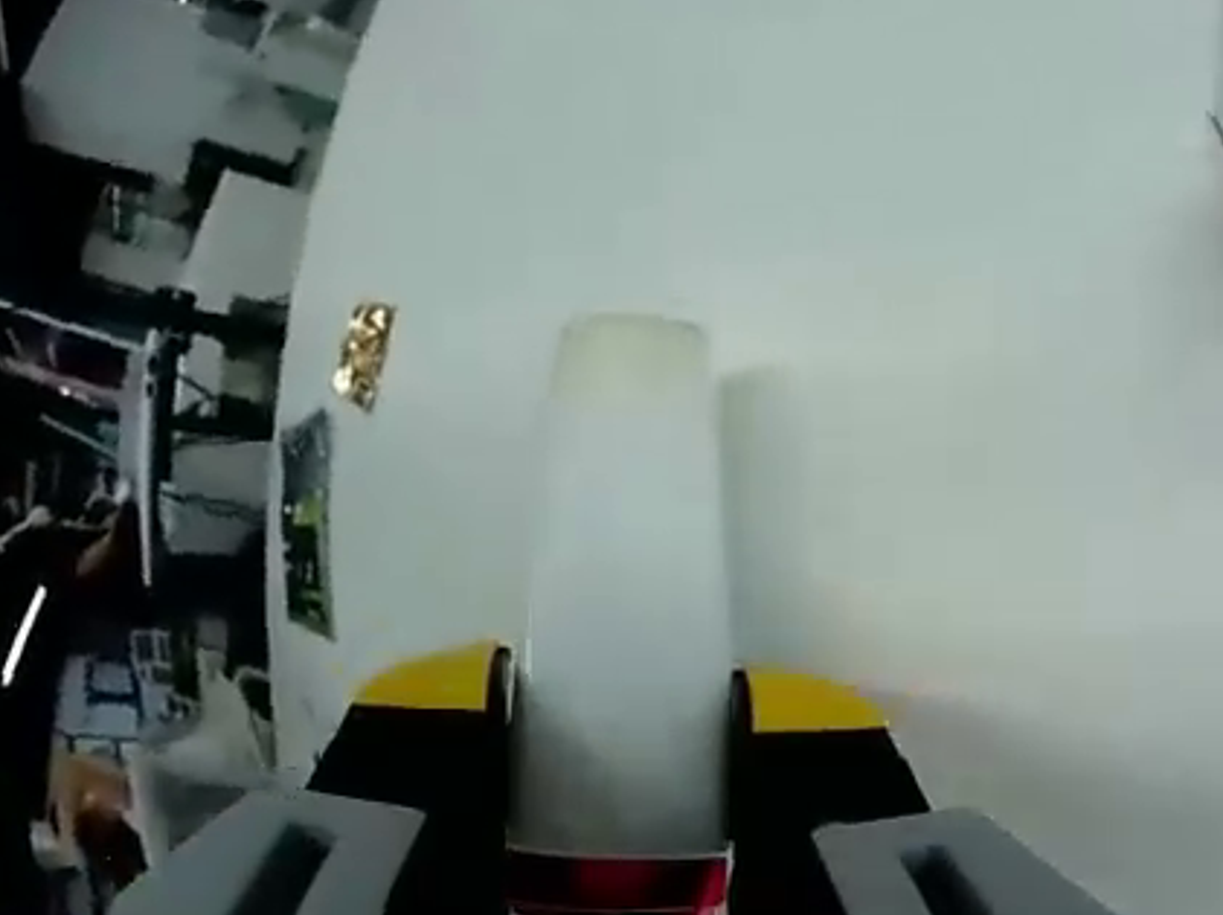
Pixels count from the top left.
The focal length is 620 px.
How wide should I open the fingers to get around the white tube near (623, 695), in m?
0.033
